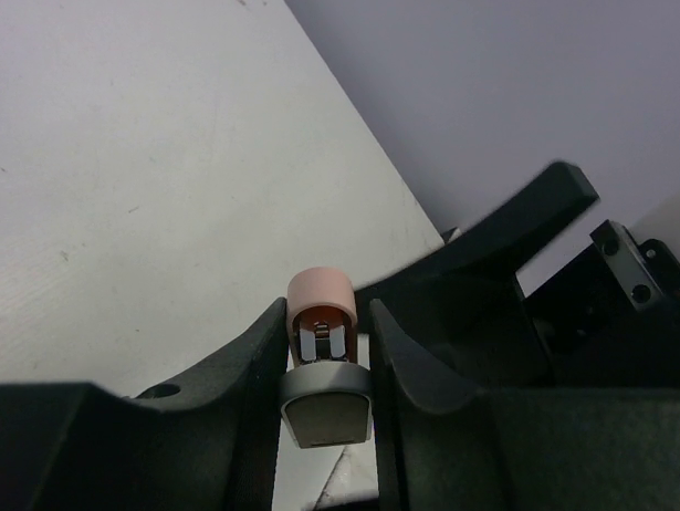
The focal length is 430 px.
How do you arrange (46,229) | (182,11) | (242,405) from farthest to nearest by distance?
(182,11)
(46,229)
(242,405)

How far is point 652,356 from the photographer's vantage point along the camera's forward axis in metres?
0.127

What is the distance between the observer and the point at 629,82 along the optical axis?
518mm

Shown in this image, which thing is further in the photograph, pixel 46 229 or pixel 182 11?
pixel 182 11

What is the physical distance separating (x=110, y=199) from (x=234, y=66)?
0.235m

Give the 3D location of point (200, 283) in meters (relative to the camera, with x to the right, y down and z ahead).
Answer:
(-0.112, 0.023, 0.349)

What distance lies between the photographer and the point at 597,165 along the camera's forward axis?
577 millimetres

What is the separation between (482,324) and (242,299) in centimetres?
23.4

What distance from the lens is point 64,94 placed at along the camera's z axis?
0.325 m

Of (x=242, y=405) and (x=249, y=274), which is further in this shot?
(x=249, y=274)

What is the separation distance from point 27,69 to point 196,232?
0.164m

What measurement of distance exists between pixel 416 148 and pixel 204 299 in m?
0.446

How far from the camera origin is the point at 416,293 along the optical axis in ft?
0.562

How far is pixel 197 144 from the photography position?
39.9 centimetres

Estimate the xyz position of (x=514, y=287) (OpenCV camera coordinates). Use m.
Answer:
(0.074, 0.013, 0.180)

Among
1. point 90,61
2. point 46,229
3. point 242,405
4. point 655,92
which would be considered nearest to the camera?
point 242,405

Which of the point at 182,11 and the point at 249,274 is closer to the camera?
the point at 249,274

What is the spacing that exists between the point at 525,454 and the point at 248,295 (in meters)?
0.360

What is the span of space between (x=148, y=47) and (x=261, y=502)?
0.432m

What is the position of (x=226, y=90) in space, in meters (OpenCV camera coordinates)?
(-0.119, -0.173, 0.453)

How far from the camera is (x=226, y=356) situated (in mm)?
96

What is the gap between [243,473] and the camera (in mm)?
67

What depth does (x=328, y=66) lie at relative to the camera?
2.188 ft
